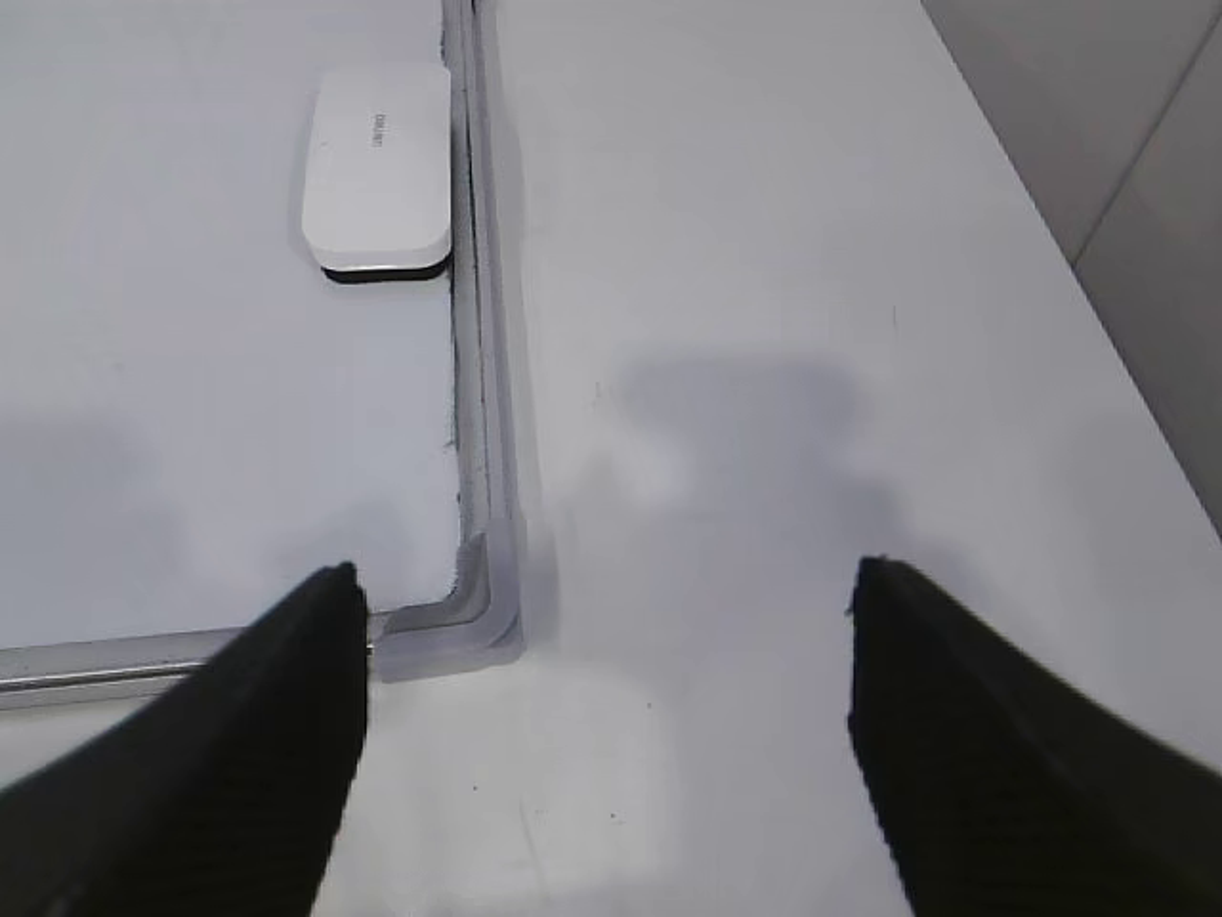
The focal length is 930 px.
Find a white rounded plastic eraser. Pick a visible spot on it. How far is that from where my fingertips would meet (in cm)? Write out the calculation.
Where the fingertips would meet: at (606, 620), depth ≈ 12.1 cm
White rounded plastic eraser: at (375, 201), depth ≈ 40.0 cm
Ahead = object depth - fingertip depth = 40.0 - 12.1 = 27.9 cm
Right of the fingertips ≈ -10.1 cm
Down from the fingertips ≈ -12.0 cm
Total distance = √(ahead² + right² + down²) = √(27.9² + (-10.1)² + (-12.0)²) = 32.0 cm
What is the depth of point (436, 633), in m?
0.306
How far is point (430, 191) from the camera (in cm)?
40.5
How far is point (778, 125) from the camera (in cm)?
49.9
